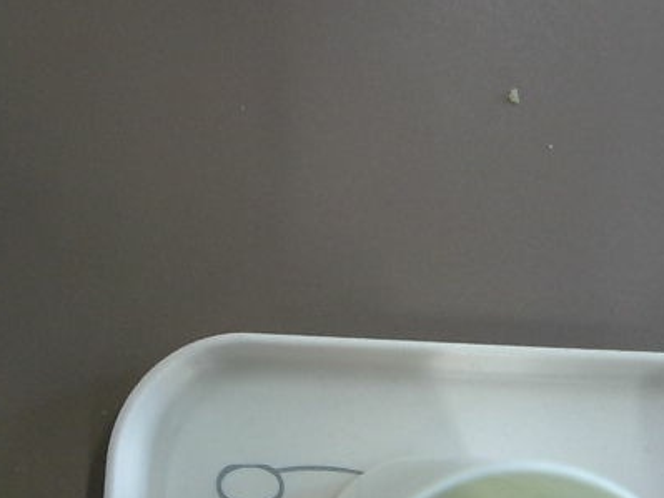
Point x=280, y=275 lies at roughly 9 inches from the camera.
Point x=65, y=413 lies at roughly 8 inches from the camera.
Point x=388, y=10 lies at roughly 10 inches from the camera.
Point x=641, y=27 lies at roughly 10 inches from the camera.
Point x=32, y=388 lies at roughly 8 inches from the camera.
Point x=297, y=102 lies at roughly 9 inches from the camera.
